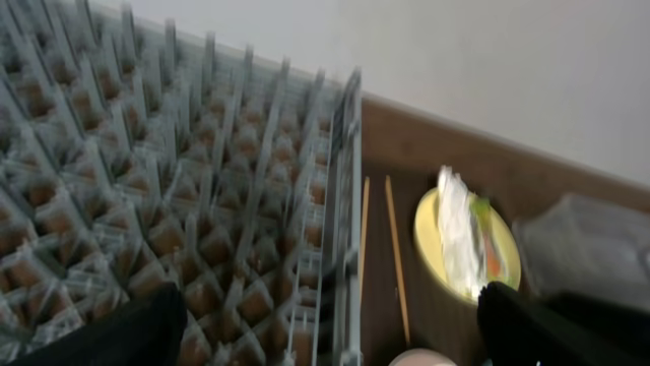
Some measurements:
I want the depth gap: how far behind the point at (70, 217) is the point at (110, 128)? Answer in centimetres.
8.8
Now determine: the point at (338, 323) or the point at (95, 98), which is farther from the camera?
point at (95, 98)
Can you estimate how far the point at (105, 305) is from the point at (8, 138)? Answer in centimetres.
22.1
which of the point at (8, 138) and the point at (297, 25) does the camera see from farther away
point at (297, 25)
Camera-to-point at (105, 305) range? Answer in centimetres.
30.9
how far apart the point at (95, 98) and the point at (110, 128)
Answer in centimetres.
4.3
